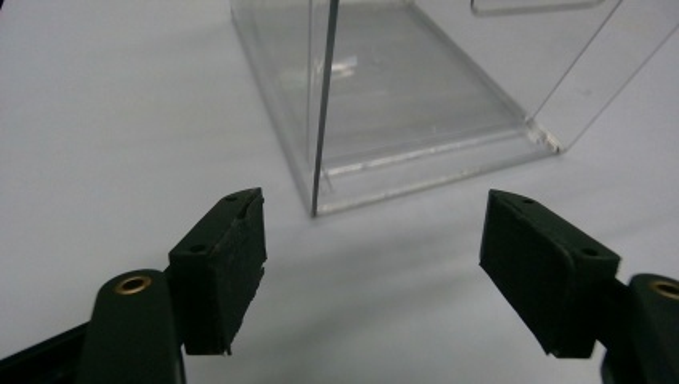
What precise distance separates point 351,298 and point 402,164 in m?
0.08

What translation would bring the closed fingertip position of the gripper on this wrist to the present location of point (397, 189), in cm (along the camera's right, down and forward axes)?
(1.9, -0.9, 5.8)

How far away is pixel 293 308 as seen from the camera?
0.430ft

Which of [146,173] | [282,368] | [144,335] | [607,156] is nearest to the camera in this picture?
[144,335]

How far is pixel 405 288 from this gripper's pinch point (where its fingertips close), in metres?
0.04

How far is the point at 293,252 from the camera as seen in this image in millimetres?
145

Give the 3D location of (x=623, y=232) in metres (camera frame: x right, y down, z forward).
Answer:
(0.141, 0.020, 0.171)

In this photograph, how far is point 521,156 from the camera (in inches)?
7.74

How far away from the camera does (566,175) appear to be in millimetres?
191

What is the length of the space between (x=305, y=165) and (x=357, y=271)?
6.1 centimetres

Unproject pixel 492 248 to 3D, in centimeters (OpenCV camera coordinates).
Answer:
(4.2, 1.6, 9.6)

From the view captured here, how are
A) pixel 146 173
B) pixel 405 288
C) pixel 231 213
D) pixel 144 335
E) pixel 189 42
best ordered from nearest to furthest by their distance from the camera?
pixel 144 335, pixel 231 213, pixel 405 288, pixel 146 173, pixel 189 42

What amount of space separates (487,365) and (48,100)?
243 millimetres

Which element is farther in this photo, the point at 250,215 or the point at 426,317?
the point at 426,317

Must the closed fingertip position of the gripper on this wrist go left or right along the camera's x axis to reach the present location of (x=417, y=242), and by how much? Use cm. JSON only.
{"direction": "right", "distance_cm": 2.5}

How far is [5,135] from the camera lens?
165 mm

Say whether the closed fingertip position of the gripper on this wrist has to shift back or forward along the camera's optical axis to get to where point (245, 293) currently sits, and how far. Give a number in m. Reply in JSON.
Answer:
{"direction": "back", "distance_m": 0.030}

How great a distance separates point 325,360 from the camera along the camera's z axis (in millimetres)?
121

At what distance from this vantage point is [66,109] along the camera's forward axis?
7.06 inches

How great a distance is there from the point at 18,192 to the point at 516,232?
0.19 meters

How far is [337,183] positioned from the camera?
6.68 inches

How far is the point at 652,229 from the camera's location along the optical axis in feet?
0.57

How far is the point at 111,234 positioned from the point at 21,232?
0.109 feet

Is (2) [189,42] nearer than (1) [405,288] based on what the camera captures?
No

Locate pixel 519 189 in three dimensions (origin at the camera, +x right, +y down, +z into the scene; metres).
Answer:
(0.094, -0.001, 0.181)

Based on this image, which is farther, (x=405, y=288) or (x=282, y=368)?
(x=405, y=288)

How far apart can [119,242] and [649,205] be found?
0.849 ft
